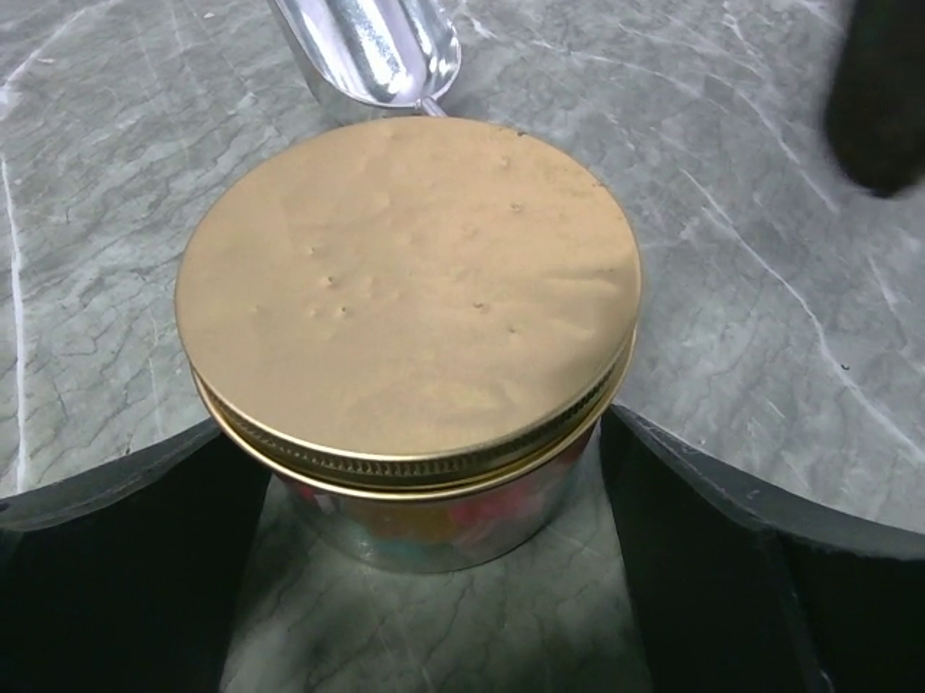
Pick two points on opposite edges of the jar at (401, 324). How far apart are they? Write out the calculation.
True span ≈ 7.9 cm
Edge pixels: (202, 222), (595, 424)
Span in the image = sqrt((595 - 202)^2 + (424 - 222)^2) = 442 px
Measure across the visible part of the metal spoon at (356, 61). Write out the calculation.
True span ≈ 5.9 cm
Edge pixels: (297, 61), (460, 61)
Span in the image = 460 - 297 = 163 px
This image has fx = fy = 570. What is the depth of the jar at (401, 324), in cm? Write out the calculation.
Depth = focal length * true span / span in the image = 570 * 7.9 / 442 = 10.2 cm
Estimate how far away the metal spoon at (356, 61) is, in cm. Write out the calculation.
Depth = focal length * true span / span in the image = 570 * 5.9 / 163 = 20.6 cm
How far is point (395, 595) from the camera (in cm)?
12.9
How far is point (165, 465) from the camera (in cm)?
9.7
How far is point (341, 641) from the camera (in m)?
0.12
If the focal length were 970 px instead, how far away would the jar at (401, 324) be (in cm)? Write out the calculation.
Depth = focal length * true span / span in the image = 970 * 7.9 / 442 = 17.3 cm
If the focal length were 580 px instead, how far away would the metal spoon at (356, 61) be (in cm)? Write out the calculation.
Depth = focal length * true span / span in the image = 580 * 5.9 / 163 = 21.0 cm
